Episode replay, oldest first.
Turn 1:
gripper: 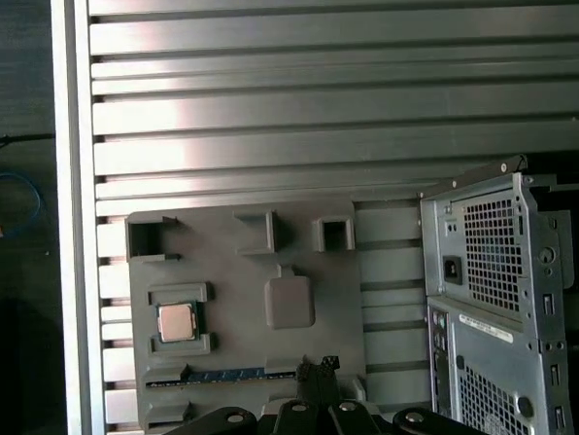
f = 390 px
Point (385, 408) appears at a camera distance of 36.6cm.
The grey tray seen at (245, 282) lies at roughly 36.6cm from the camera.
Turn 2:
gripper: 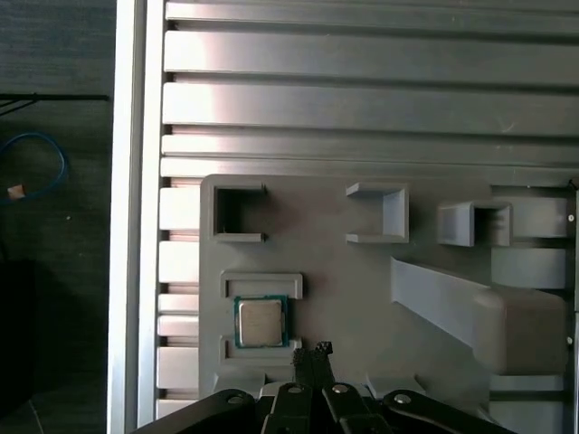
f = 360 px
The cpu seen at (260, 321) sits 25.0cm from the camera.
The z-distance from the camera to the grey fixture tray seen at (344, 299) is 26.6cm.
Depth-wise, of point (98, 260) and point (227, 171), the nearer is point (227, 171).
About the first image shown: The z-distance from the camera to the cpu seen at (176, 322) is 35.0cm.
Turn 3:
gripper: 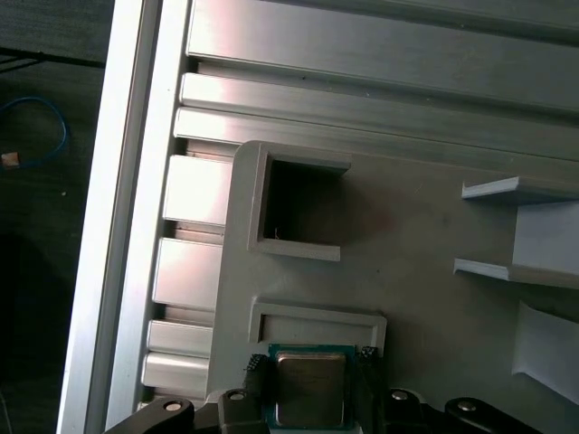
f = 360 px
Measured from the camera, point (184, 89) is 17.3cm away.
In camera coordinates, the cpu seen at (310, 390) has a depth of 15.1cm.
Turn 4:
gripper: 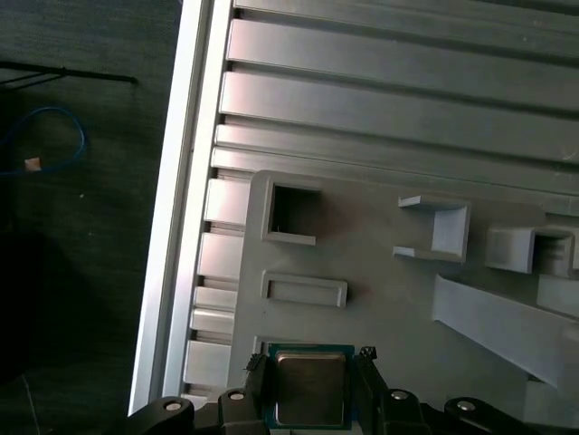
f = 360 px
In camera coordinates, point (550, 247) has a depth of 23.3cm.
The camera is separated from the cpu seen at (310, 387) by 15.1cm.
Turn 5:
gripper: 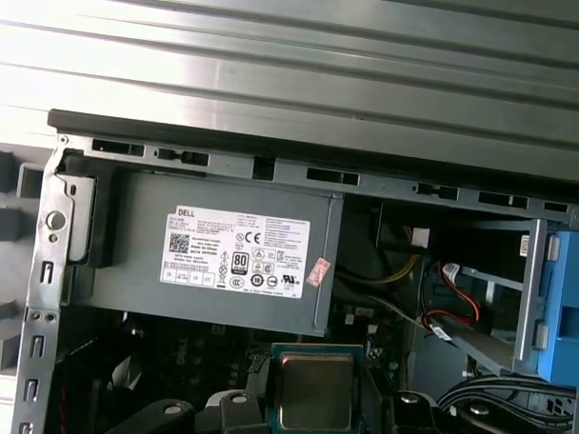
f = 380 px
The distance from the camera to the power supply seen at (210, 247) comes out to 20.6cm.
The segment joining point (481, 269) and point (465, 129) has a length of 16.2cm.
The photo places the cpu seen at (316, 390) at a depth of 15.2cm.
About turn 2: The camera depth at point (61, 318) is 110.0cm.
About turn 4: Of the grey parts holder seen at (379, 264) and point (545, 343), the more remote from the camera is the grey parts holder seen at (379, 264).
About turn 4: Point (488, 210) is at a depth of 26.1cm.
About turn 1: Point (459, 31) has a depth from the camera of 39.1cm.
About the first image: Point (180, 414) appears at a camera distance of 33.6cm.
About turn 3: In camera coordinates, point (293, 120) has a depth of 17.4cm.
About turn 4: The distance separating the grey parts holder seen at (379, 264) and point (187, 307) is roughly 14.4cm.
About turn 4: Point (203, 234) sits 26.5cm from the camera.
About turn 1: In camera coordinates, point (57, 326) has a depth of 119.2cm.
